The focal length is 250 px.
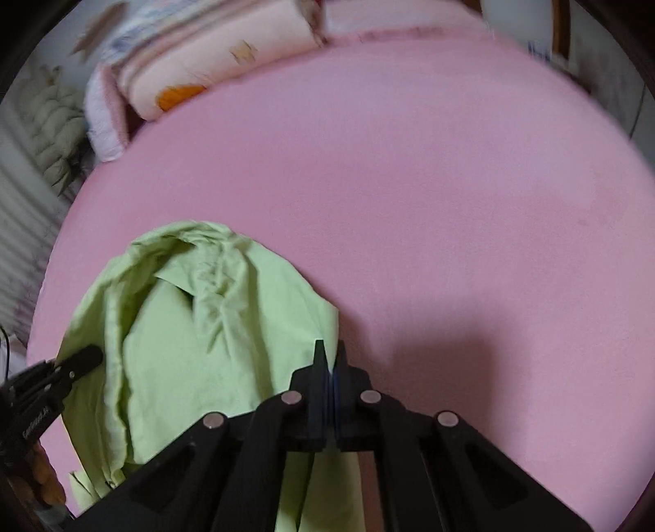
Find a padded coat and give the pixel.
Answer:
(57, 122)

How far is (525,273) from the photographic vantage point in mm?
125

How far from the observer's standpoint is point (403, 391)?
0.12m

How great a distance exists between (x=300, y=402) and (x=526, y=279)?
151 mm

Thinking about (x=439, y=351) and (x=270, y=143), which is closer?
(x=439, y=351)

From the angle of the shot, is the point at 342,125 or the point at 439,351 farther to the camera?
the point at 342,125

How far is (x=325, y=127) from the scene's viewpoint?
0.774ft

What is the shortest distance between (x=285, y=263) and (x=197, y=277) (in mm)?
65

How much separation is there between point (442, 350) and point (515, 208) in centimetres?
12.4

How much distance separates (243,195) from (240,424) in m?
0.20

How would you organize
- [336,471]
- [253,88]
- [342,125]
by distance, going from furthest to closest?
[253,88], [342,125], [336,471]

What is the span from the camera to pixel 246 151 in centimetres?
25.1

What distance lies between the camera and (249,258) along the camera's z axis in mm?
162

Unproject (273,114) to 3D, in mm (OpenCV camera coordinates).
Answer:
(-76, -227, 282)

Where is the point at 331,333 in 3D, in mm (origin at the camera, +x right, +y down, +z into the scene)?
(1, 25, 113)

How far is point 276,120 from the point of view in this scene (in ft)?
0.88

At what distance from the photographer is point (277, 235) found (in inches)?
7.09

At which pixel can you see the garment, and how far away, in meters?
(204, 327), 0.142 meters

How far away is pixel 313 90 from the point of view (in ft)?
0.97
